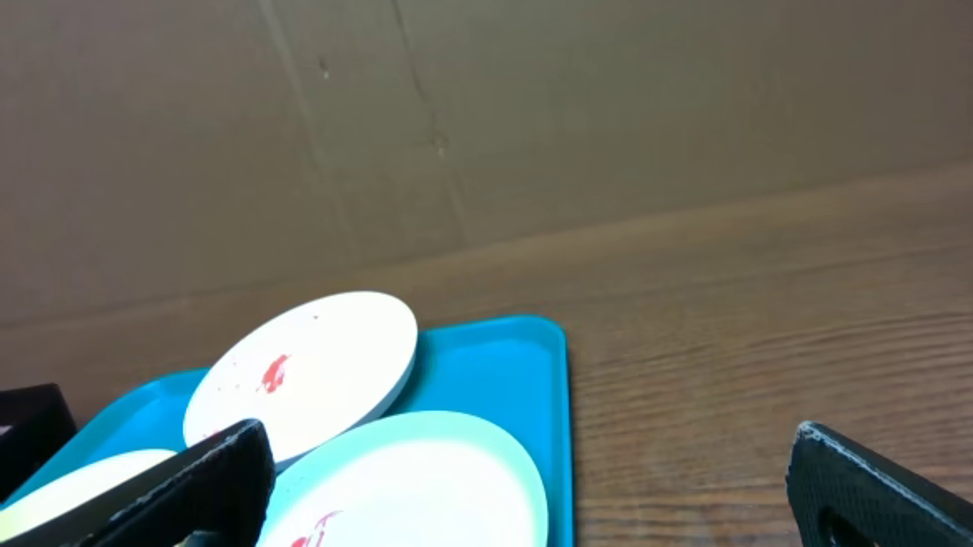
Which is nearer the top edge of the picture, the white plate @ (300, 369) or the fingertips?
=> The white plate @ (300, 369) is closer to the top edge than the fingertips.
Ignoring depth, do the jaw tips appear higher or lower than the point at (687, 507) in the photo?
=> In the photo, the jaw tips appear higher than the point at (687, 507).
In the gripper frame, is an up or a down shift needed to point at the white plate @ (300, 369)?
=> Shift down.
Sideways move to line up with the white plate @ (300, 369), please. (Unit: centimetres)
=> From here, 19.5 cm to the left.
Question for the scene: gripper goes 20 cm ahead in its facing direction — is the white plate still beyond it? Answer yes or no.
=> yes
